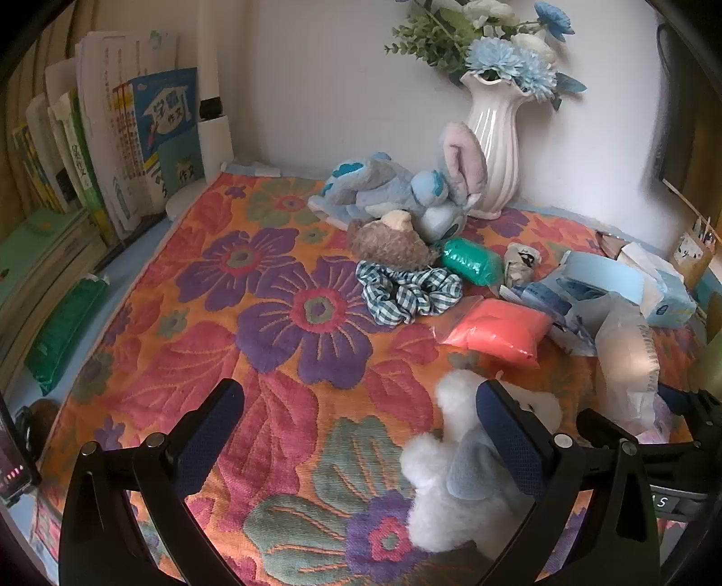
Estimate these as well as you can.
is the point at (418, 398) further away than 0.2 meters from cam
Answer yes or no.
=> No
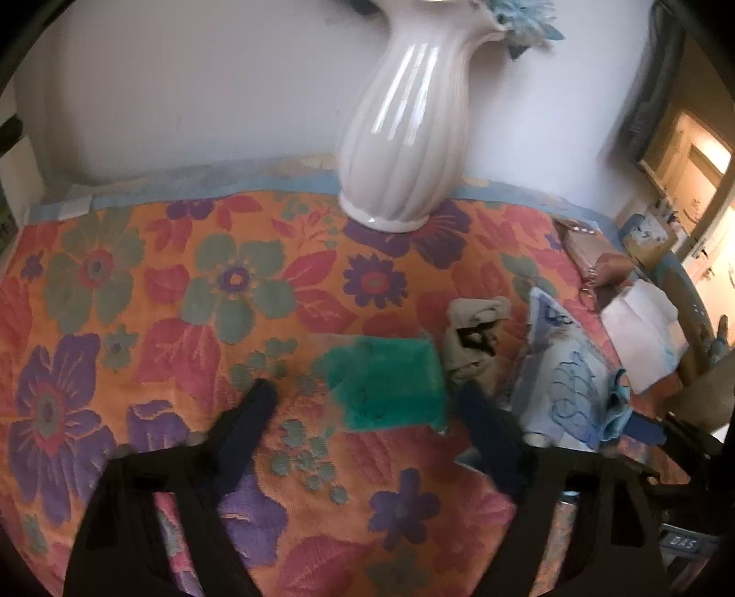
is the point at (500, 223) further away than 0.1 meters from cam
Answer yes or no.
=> Yes
